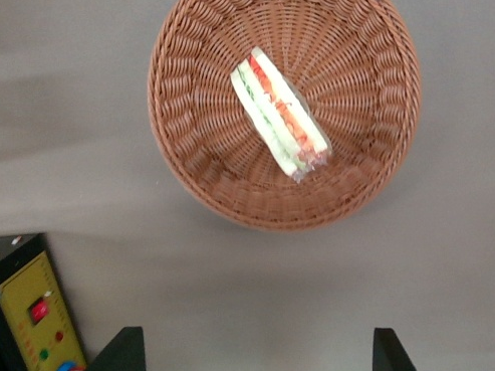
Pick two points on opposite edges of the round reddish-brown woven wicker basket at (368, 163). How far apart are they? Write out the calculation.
Actual size ≈ 29.0 cm
Edge pixels: (148, 96), (420, 96)
Size in the image = 420 - 148 = 272 px
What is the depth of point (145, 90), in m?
0.464
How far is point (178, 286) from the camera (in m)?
0.559
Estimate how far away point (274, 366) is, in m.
0.612
